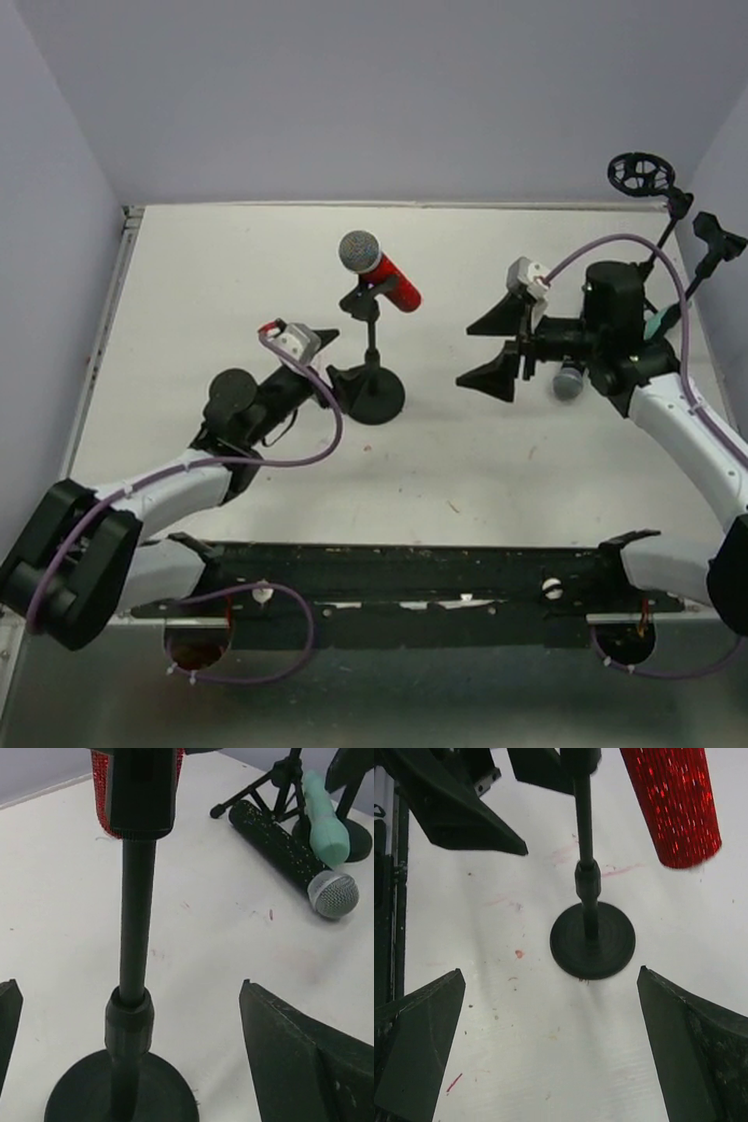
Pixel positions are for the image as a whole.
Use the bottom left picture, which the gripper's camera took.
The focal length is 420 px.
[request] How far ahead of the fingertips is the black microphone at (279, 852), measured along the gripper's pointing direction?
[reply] Along the tool axis, the black microphone at (279, 852) sits beyond the tool tip by 0.337 metres.
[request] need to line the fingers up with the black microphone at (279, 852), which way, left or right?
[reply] The black microphone at (279, 852) is positioned to the gripper's right.
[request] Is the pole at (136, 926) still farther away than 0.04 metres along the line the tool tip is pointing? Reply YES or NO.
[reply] NO
